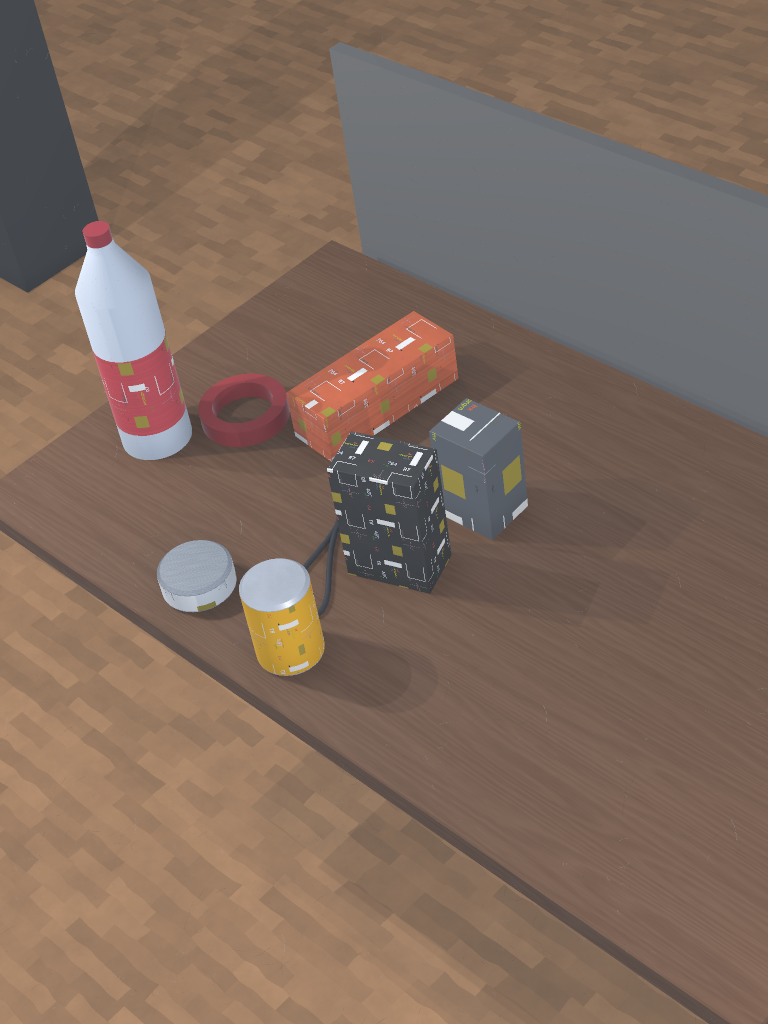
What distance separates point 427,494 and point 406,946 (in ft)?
2.510

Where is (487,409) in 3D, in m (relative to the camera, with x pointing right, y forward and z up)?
(0.114, 1.827, 0.112)

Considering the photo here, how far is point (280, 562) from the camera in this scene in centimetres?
172.6

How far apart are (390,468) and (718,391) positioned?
51.7 cm

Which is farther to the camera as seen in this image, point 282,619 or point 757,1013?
point 282,619

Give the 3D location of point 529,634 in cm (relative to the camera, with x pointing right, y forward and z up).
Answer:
(15.4, 175.9, -12.9)

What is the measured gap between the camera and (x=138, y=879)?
92.62 inches

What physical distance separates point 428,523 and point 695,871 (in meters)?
0.463

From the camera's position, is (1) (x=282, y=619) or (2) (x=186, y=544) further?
(2) (x=186, y=544)

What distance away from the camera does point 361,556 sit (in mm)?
1822

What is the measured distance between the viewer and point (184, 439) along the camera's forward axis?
2.041 m

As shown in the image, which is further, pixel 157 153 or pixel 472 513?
pixel 157 153

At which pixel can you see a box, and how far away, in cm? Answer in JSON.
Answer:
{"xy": [480, 467], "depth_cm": 179.0}

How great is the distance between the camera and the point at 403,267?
235.0 cm

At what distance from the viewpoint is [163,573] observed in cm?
184.3

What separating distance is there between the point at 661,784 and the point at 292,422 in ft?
2.203

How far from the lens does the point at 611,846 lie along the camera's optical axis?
1.561 metres

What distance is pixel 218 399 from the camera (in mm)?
2075
